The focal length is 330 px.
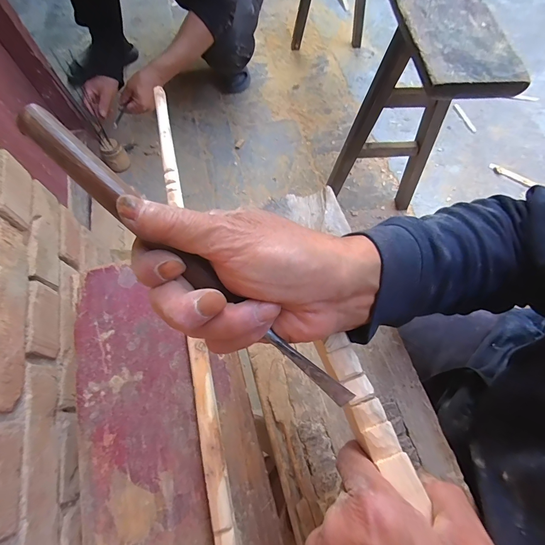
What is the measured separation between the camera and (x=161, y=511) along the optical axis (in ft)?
1.035

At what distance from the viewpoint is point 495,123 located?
121.7 cm

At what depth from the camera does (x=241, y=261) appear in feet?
0.545

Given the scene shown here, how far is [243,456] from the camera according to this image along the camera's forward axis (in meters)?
0.333

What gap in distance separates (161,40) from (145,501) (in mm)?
1701

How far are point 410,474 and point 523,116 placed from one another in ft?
4.986

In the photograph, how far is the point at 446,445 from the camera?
12.62 inches

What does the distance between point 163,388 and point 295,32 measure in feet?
4.914

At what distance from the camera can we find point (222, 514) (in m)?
0.293

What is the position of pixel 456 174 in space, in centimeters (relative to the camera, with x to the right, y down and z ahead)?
(61.5, -32.6, 109.5)

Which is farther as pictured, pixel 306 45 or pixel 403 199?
pixel 306 45

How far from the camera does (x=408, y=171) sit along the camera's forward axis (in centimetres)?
89.7

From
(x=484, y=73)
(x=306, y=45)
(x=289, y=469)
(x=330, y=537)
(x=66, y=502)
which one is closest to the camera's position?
(x=330, y=537)

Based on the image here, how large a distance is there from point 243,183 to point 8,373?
33.07 inches

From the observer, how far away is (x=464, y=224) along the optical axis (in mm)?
271

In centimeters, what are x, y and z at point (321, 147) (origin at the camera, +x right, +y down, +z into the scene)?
(17.3, -44.2, 115.7)

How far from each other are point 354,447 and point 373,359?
147mm

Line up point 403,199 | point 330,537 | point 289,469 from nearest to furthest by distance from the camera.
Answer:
point 330,537, point 289,469, point 403,199

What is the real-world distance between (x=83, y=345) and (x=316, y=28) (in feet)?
5.264

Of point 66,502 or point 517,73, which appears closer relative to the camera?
point 66,502

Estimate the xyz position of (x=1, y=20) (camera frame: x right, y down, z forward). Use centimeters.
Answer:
(-67.9, -62.9, 82.1)

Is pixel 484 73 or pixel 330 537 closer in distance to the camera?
pixel 330 537

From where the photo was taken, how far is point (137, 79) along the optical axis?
856 mm
